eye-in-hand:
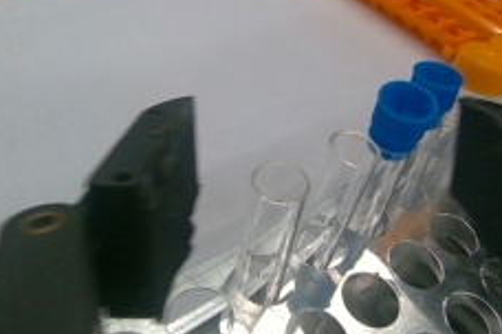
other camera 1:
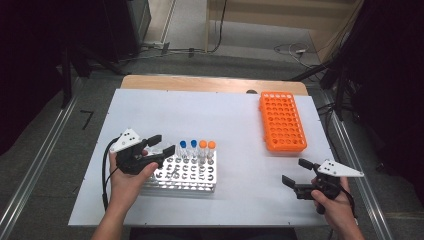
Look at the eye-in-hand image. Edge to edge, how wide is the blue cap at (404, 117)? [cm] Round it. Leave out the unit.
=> 2
